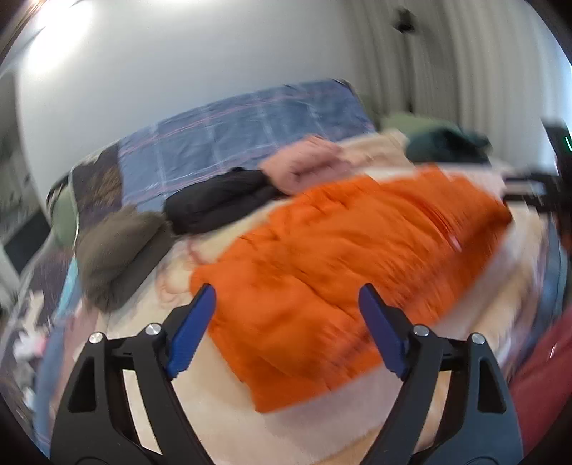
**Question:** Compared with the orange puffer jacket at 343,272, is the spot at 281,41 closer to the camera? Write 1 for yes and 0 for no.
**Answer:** 0

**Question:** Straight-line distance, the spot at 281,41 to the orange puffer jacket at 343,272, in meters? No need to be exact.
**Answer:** 1.71m

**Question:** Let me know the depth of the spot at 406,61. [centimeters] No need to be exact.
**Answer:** The spot at 406,61 sits about 106cm away.

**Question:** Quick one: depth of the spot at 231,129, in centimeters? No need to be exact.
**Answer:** Approximately 112cm.

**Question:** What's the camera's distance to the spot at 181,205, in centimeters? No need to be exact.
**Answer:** Roughly 46cm from the viewpoint.

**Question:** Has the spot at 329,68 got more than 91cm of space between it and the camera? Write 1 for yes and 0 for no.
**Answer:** 1

